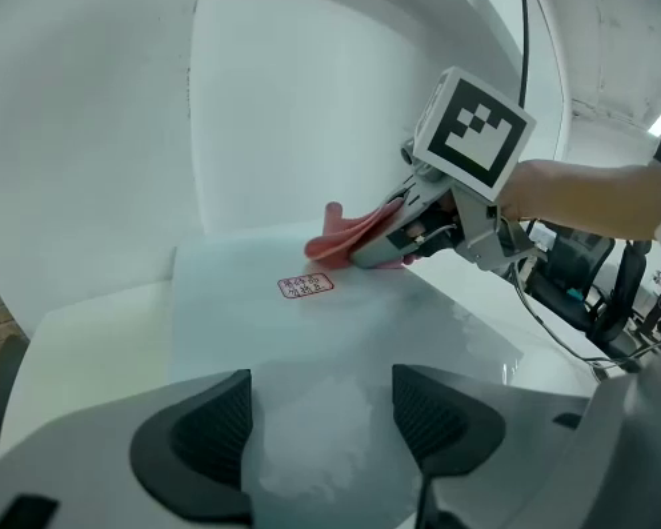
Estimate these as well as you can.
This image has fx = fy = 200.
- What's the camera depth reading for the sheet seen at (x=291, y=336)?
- about 109 mm
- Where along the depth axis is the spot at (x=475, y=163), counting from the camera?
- about 106 mm
